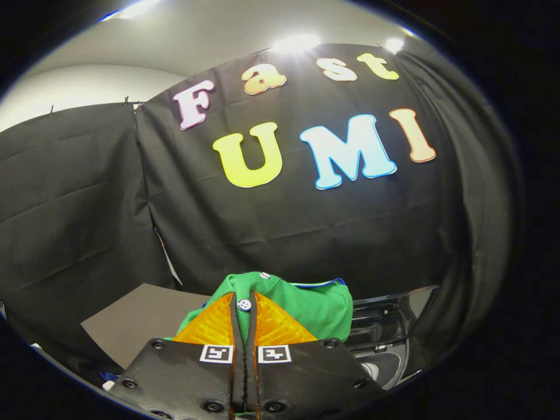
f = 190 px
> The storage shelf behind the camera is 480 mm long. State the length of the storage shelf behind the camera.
480 mm
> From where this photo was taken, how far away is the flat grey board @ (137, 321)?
about 27.3 centimeters
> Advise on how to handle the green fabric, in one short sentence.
Pinch a fold of the fabric gently and lift it slowly so it doesn't snag or slip.
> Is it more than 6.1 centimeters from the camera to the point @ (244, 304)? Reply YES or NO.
YES
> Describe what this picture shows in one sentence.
A fisheye view shows a gripper with orange fingers at a piece of green fabric, in front of a black curtain decorated with colourful letters spelling "Fast UMI".
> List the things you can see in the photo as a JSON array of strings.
["black curtain", "colourful letters", "green cloth", "gripper with orange fingers", "black and white square markers", "flat grey-brown panel", "ceiling lights"]
